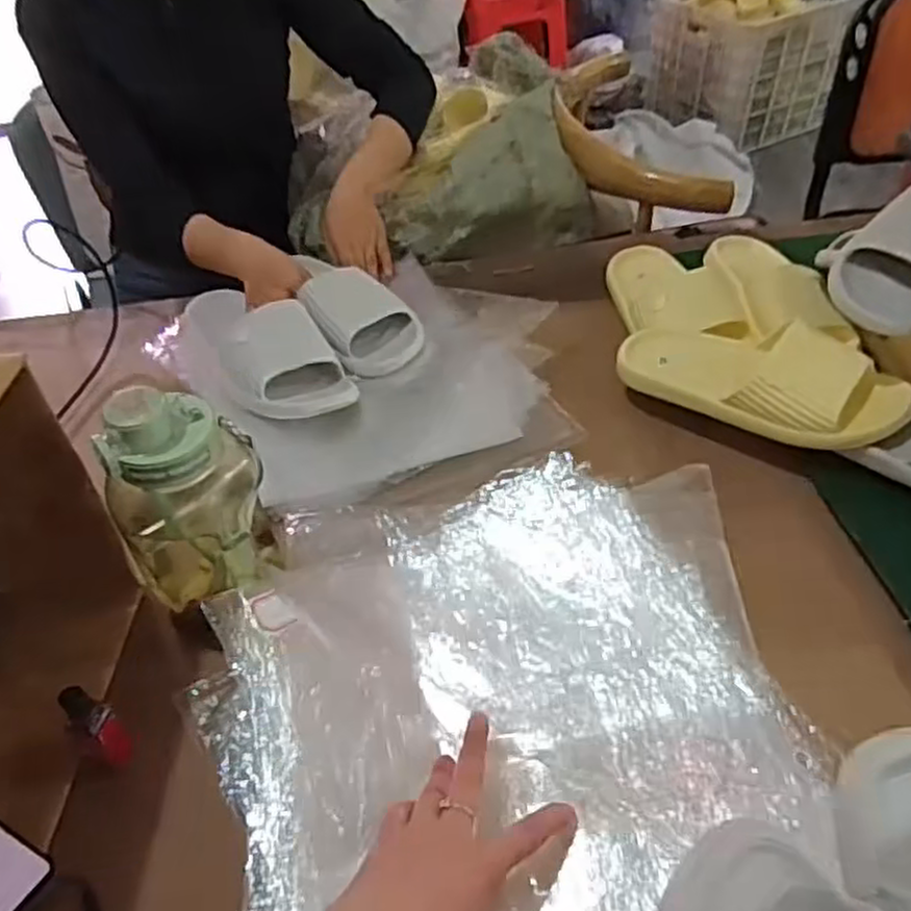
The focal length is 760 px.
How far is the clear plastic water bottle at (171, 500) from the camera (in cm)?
56.9
